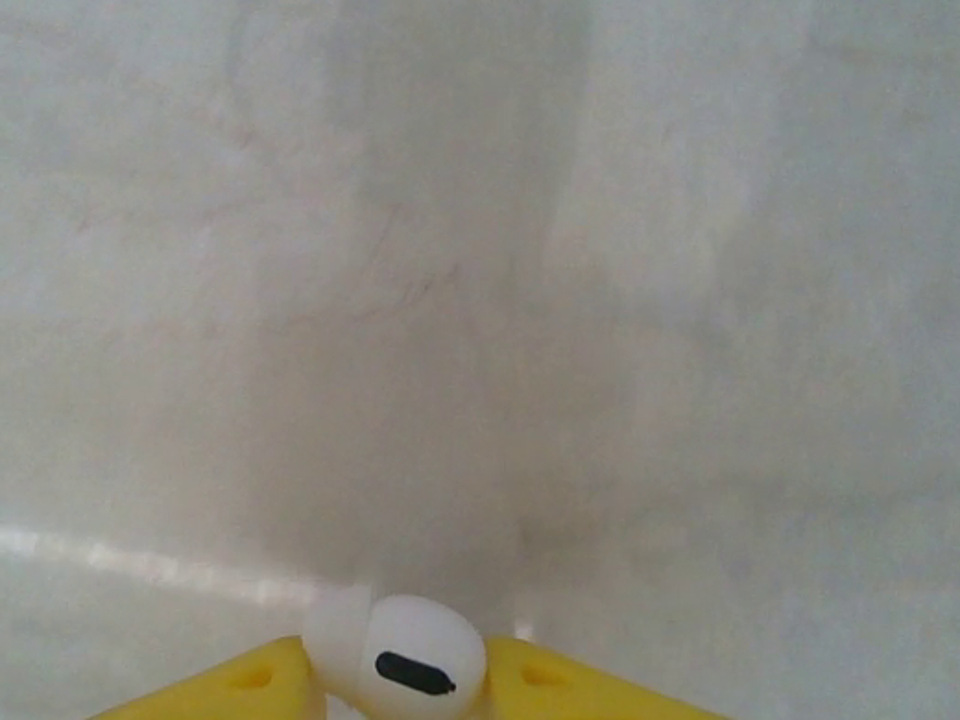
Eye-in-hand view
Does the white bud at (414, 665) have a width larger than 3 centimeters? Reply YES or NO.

NO

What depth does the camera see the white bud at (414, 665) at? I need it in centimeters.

8.0 centimeters

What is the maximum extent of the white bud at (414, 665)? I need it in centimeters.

2.2 centimeters

